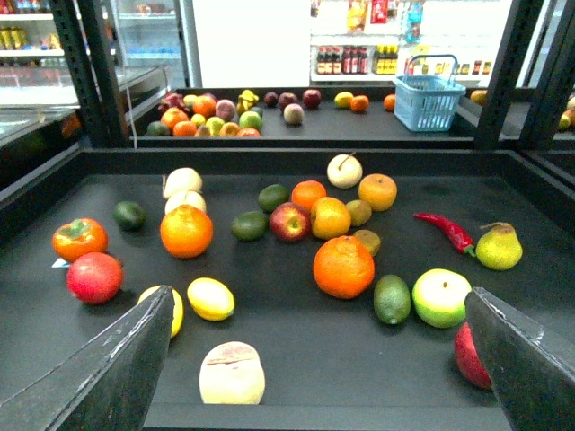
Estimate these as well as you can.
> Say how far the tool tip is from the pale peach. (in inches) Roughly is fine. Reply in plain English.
Looks like 14 inches.
